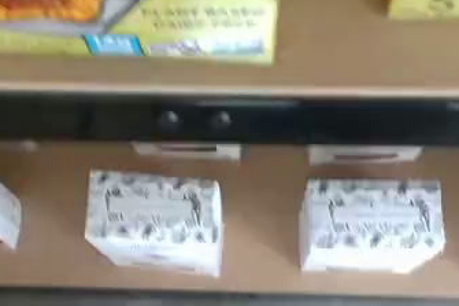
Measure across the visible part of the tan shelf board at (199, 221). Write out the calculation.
Physical span ≈ 14.9 cm
Endpoints: (198, 290), (201, 163)
Span in the image = sqrt((201 - 198)^2 + (290 - 163)^2) = 127 px
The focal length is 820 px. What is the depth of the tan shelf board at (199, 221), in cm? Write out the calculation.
Distance = focal length * physical span / span in the image = 820 * 14.9 / 127 = 96.2 cm
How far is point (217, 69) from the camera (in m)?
0.30
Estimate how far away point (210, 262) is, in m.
0.85
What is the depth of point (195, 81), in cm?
30.0
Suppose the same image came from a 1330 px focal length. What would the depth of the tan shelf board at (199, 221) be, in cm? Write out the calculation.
Distance = focal length * physical span / span in the image = 1330 * 14.9 / 127 = 156.0 cm
